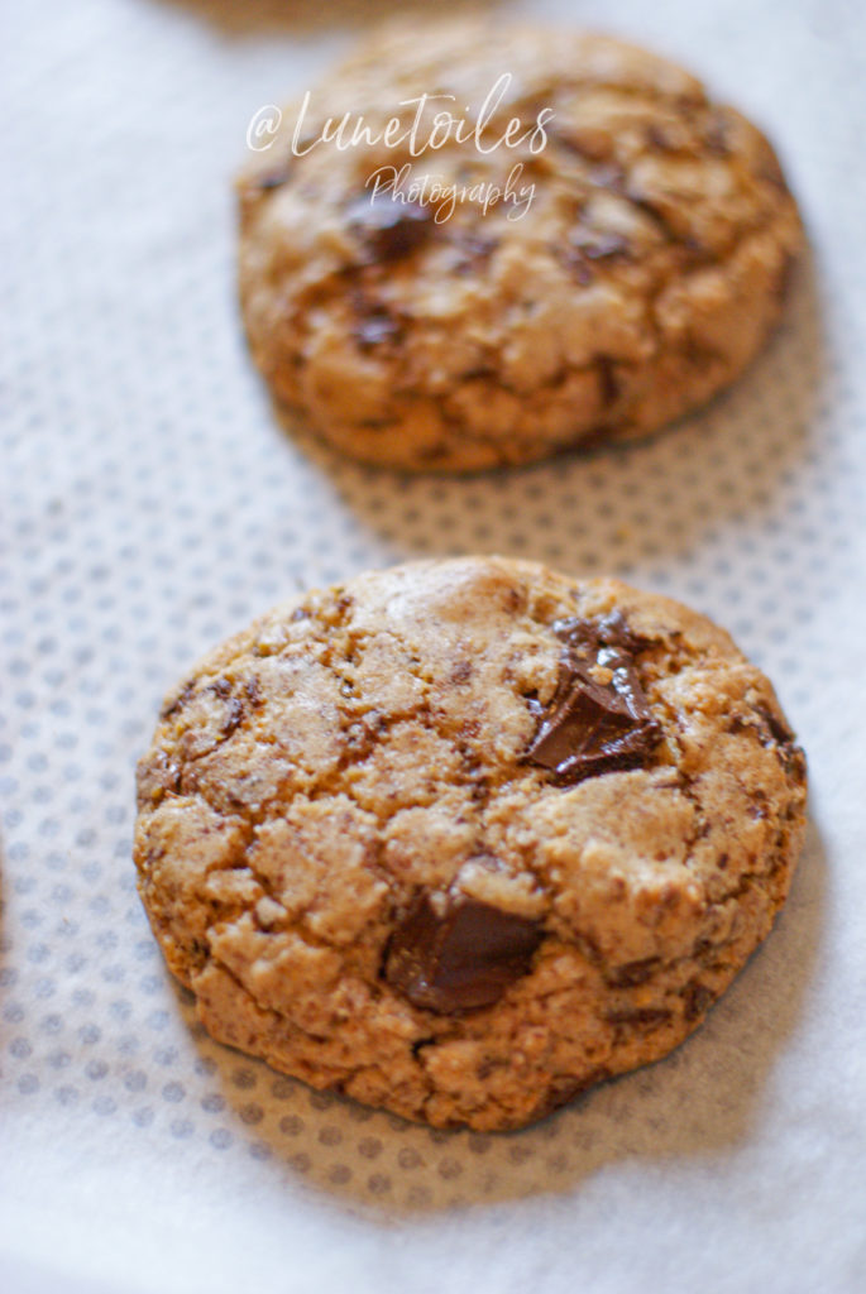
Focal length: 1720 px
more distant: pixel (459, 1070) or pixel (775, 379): pixel (775, 379)
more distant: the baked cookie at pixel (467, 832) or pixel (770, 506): pixel (770, 506)
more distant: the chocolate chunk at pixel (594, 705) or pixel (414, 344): pixel (414, 344)
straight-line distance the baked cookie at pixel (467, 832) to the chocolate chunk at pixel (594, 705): 22mm
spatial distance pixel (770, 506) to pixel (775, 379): 25mm
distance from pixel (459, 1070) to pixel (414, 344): 108mm
